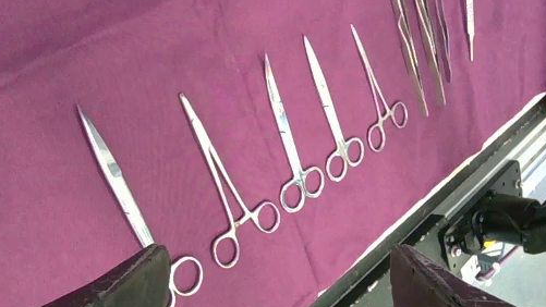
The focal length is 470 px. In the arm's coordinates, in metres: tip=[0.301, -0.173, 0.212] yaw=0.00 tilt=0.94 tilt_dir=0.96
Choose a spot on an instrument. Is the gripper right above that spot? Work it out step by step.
Instrument: at (108, 164)
Where the gripper would land: (88, 184)
Gap right in the image ≈ 0.013 m
Gap up in the image ≈ 0.012 m
Image right, in the arm's axes = (cos(yaw), sin(yaw)) = (cos(0.00), sin(0.00)) = (1.000, 0.000)
Image up, in the arm's axes = (-sin(yaw), cos(yaw)) = (0.000, 1.000)
Move = gap right * image right + gap up * image up = 0.013 * (1.000, 0.000) + 0.012 * (0.000, 1.000) = (0.013, 0.012) m
New position = tip + move = (0.301, -0.173) + (0.013, 0.012) = (0.314, -0.161) m
Length of the move = sqrt(0.013^2 + 0.012^2) = 0.018 m
Lined up (within 0.02 m)? 0.018 < 0.02, so yes
